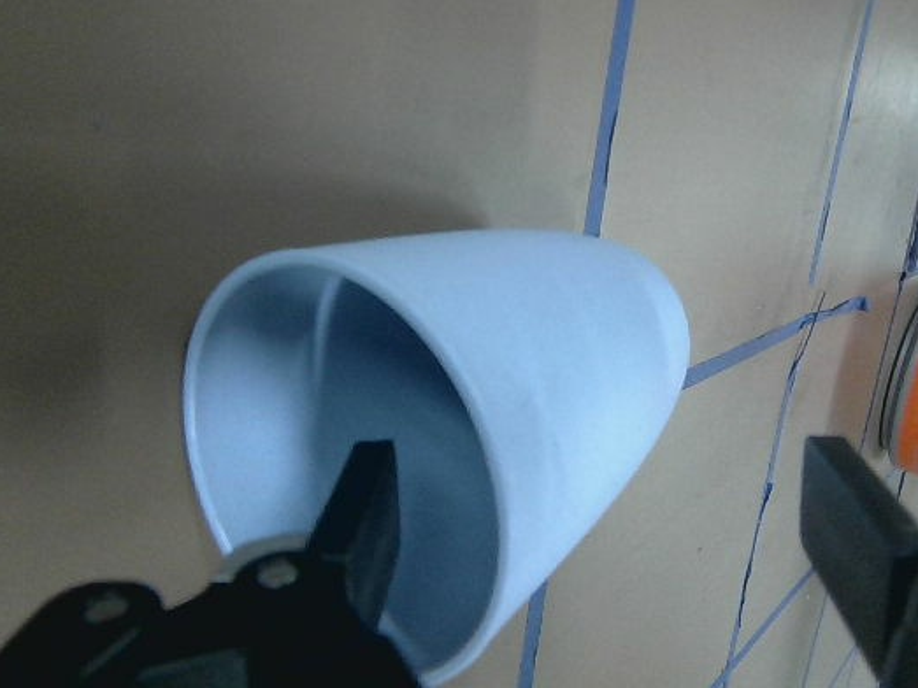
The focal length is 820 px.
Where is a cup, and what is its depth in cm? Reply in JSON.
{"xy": [518, 358], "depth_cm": 13.8}
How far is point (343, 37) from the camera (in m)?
0.17
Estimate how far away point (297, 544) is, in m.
0.11
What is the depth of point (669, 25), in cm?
27.7
